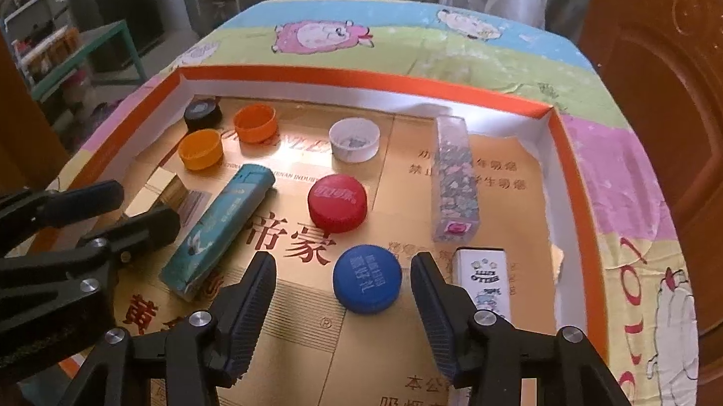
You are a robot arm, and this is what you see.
Operator: If a scanner moves across this frame left to right, which of the red cap at (336,198) or the teal lighter gets scanned earlier? Return JSON.
Robot: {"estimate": "the teal lighter"}
Operator: If I drag the red cap at (336,198) straight away from the teal lighter, which way does it move in the image, left or right? Return JSON.
Robot: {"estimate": "right"}
